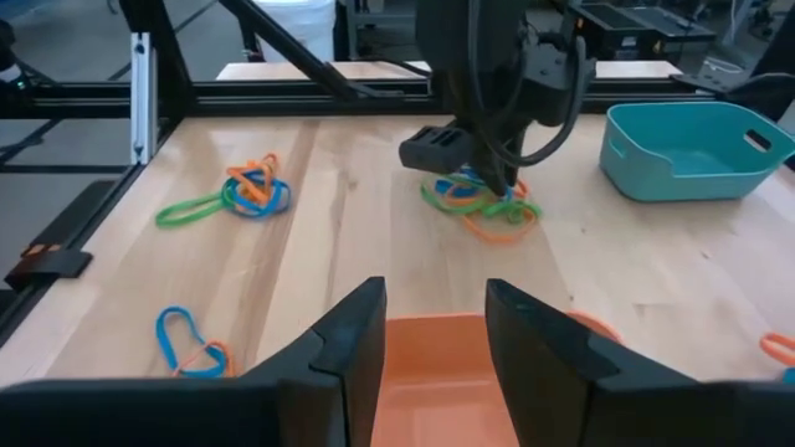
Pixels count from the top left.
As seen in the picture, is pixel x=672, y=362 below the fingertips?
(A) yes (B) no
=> (A)
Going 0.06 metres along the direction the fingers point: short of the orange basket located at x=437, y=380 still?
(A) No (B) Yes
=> (B)
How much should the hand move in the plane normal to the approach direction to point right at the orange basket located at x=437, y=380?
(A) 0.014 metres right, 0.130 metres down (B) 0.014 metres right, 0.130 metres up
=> (A)
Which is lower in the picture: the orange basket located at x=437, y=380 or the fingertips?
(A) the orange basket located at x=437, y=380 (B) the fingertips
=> (A)
